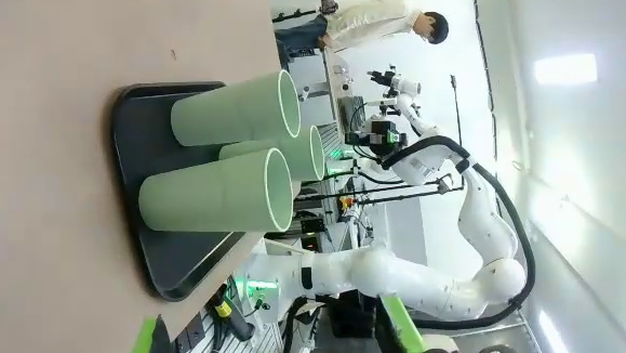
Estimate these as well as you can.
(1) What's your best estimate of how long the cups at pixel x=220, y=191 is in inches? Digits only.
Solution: 6.6
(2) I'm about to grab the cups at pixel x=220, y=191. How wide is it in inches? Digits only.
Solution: 2.8
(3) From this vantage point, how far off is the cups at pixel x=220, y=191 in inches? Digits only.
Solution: 14.7
